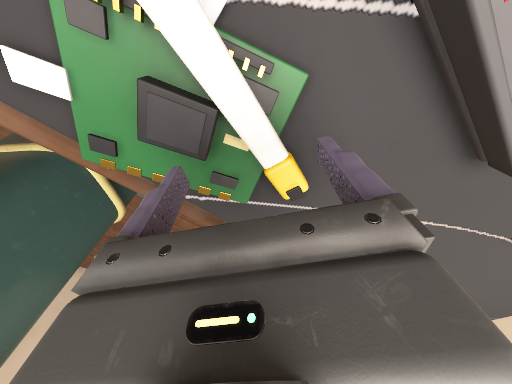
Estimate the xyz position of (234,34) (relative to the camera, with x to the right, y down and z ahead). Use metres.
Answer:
(-0.016, -0.115, 0.133)

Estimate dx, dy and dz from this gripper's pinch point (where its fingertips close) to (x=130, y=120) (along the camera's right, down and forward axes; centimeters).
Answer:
(-10.7, -4.0, 1.3)

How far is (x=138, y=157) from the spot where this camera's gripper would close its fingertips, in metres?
0.120

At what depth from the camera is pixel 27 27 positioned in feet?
0.418

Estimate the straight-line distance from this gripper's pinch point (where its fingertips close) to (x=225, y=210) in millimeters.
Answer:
110

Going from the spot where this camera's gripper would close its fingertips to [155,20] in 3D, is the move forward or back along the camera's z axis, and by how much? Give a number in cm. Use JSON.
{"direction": "back", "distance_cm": 4.9}

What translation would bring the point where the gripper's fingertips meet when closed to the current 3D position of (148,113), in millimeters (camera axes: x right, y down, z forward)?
(-78, -37, -9)

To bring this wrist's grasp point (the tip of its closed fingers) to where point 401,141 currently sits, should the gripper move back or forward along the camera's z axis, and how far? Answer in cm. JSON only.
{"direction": "forward", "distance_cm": 3.7}

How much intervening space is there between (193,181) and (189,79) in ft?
0.330

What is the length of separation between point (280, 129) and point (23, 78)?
0.676 ft

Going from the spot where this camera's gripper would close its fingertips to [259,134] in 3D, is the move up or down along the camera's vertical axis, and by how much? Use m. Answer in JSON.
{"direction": "up", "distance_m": 0.024}

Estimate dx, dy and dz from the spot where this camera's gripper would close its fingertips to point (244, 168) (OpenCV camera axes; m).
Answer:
(-0.006, -0.001, 0.047)

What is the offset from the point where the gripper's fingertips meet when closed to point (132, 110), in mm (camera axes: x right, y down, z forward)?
(-102, -47, 7)

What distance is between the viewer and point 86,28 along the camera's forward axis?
122mm

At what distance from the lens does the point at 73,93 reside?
14.9 centimetres

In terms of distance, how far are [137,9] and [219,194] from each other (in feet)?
0.522

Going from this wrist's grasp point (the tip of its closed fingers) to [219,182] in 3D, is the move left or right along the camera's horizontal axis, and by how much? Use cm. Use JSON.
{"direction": "left", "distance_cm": 3.5}

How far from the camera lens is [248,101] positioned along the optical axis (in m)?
0.134

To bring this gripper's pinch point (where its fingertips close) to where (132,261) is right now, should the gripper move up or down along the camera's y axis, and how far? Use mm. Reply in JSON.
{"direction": "down", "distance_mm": 49}

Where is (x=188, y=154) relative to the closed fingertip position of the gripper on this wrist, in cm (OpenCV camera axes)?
(-5.6, -1.0, 1.5)
